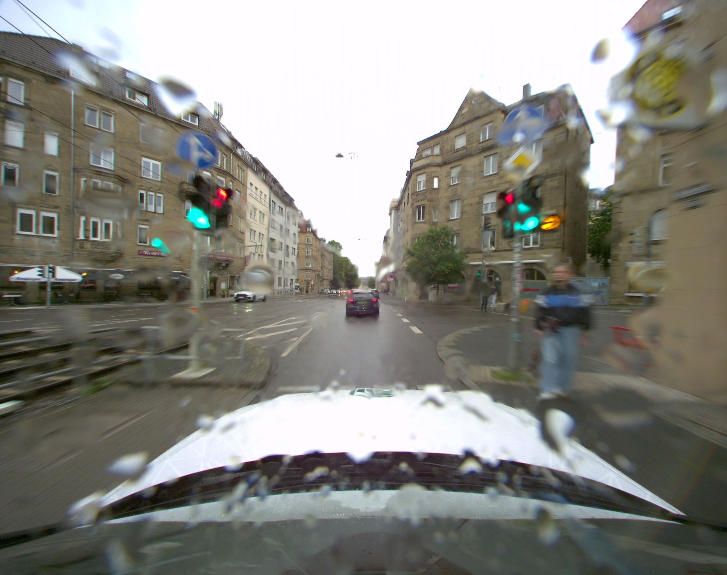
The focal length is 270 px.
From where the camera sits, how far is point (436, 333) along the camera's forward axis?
28.2ft

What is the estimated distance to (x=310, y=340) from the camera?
775 centimetres

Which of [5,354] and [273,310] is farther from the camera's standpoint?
[273,310]

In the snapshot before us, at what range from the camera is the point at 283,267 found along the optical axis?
5662 centimetres

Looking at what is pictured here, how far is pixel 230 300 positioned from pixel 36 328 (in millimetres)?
22074

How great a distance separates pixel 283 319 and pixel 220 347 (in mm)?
6680

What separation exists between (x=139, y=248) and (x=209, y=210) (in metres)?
31.0

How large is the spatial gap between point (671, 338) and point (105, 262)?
3620 centimetres

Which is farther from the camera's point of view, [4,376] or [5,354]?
[5,354]

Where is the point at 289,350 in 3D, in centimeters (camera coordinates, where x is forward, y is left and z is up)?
(646, 188, -152)

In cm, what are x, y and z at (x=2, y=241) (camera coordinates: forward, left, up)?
(2135, 2869, 348)

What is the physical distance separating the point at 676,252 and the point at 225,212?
21.8 feet

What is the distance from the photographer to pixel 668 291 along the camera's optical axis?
377cm

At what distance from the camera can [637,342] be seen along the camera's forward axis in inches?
172

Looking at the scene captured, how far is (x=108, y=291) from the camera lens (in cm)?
2585

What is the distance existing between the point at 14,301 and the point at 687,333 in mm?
35079

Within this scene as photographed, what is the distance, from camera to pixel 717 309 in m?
3.24

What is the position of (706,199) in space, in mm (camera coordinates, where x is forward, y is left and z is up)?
(3366, -4178, 1051)

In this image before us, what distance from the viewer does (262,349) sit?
615cm

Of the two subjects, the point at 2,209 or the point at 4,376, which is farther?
the point at 2,209

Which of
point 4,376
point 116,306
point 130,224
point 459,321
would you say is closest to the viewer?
point 4,376

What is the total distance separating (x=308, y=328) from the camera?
9.82 metres

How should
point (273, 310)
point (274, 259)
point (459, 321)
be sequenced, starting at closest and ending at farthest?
point (459, 321)
point (273, 310)
point (274, 259)
